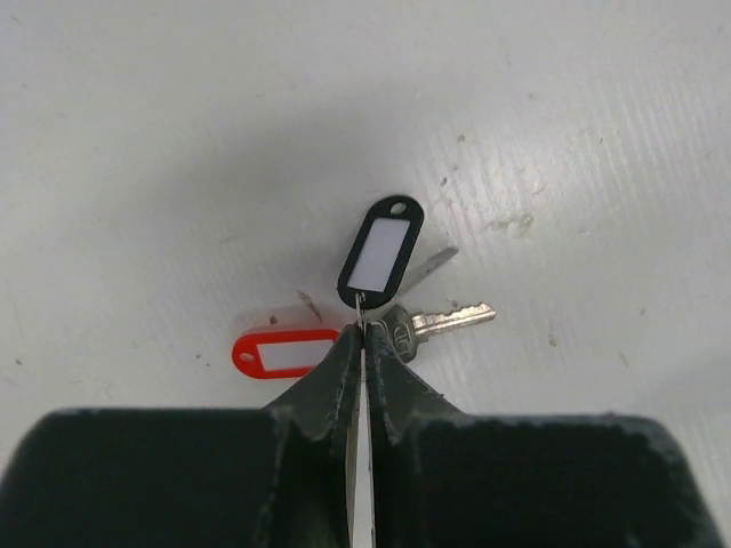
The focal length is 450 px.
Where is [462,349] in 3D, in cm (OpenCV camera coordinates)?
(3.9, 2.9, 18.0)

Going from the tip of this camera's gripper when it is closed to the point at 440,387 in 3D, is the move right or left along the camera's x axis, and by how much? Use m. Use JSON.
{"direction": "right", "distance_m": 0.030}

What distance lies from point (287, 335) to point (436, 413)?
103mm

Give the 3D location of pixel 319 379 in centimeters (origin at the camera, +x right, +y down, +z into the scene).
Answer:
(-1.0, 2.2, 9.6)

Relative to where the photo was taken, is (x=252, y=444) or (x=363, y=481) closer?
(x=252, y=444)

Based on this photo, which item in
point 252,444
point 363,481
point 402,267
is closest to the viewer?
point 252,444

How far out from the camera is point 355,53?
16.2 centimetres

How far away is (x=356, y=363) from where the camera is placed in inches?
4.26

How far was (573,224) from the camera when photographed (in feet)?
0.558

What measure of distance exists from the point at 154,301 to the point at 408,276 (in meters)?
0.102

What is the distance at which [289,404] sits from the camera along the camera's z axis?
81mm

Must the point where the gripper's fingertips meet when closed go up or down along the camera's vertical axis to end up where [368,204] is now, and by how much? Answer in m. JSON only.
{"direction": "up", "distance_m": 0.046}

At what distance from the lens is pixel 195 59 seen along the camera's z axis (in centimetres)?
16.4

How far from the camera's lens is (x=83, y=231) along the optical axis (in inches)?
6.93

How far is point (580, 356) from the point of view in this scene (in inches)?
7.04

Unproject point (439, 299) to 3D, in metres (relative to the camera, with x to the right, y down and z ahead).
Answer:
(0.029, 0.008, 0.177)

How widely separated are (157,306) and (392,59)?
0.433 ft

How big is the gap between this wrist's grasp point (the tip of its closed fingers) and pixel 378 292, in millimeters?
17

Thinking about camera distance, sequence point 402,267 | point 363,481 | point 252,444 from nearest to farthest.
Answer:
point 252,444
point 402,267
point 363,481

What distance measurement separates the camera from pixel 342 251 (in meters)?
0.174

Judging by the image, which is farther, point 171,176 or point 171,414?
point 171,176

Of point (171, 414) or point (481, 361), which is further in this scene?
point (481, 361)

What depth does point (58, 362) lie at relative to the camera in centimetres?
18.6

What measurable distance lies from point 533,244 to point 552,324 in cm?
3.3

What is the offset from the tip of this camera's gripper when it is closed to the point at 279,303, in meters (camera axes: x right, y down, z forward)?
(-0.035, -0.008, 0.029)

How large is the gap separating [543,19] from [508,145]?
0.147ft
